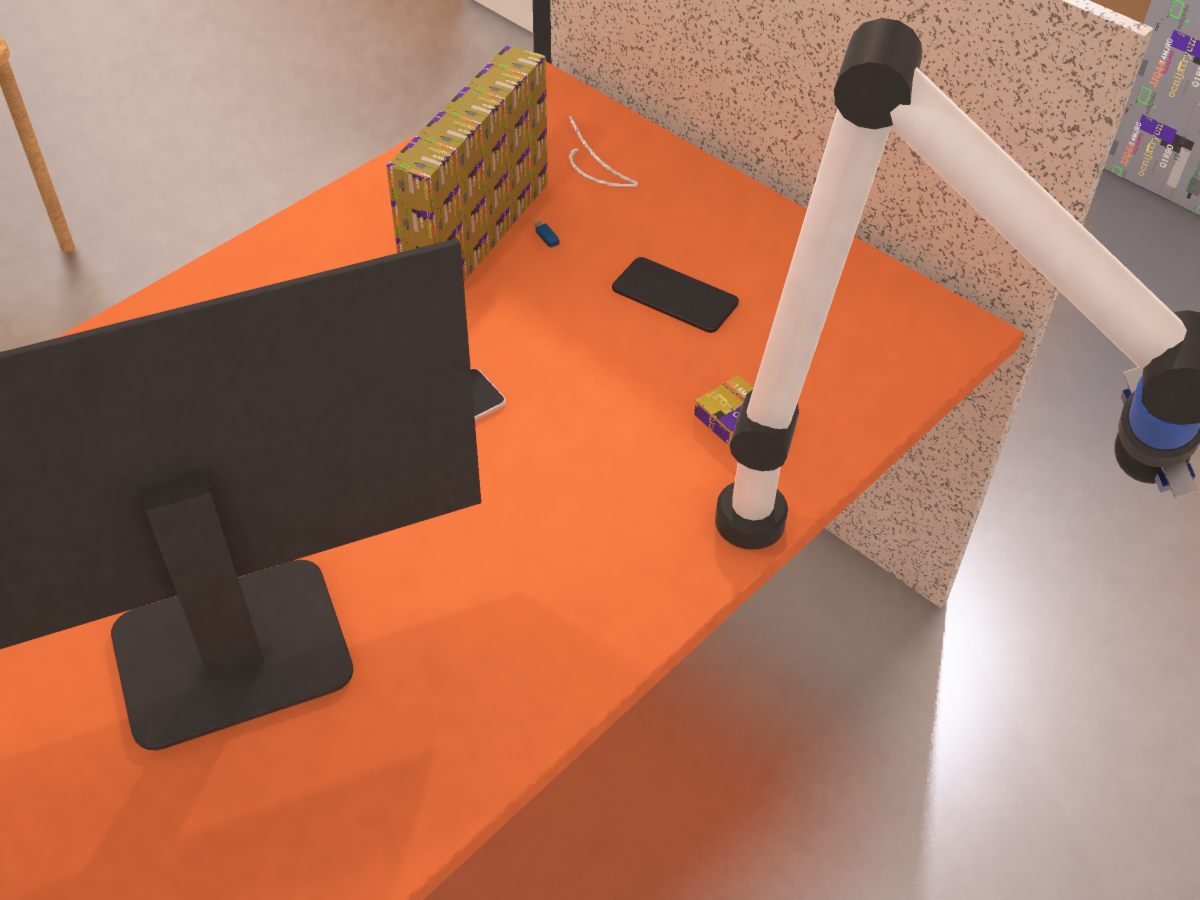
Q: From this vantage point, how far off is the plug at x=546, y=234? Answer in a sentence.
A: The depth of the plug at x=546, y=234 is 6.0 feet.
Q: Along the viewing direction, how far away is the spot at x=399, y=249? Answer in a sentence.
A: The spot at x=399, y=249 sits 5.5 feet from the camera.
Q: How far is the plug at x=546, y=234 to the spot at x=1115, y=593? Answer in a sentence.
A: The plug at x=546, y=234 and the spot at x=1115, y=593 sit about 3.7 feet from each other.
Q: How far is the spot at x=333, y=687 from where the picture was taken? Answer in a sentence.
A: The scene depth at the spot at x=333, y=687 is 4.4 feet.
Q: The phone at x=675, y=294 or the monitor at x=231, y=478, which one's closer? Answer in a sentence.
A: Checking the monitor at x=231, y=478 against the phone at x=675, y=294, the one with less depth is the monitor.
Q: Which is the more faraway one, the spot at x=1171, y=305 or the box at x=475, y=161? Answer in a sentence.
A: When the spot at x=1171, y=305 and the box at x=475, y=161 are compared by camera distance, the farther is the spot at x=1171, y=305.
Q: Of the spot at x=753, y=391 and the spot at x=905, y=371, which is a longer way from the camera? Answer in a sentence.
A: Checking the spot at x=753, y=391 against the spot at x=905, y=371, the farther from the camera turns out to be the spot at x=905, y=371.
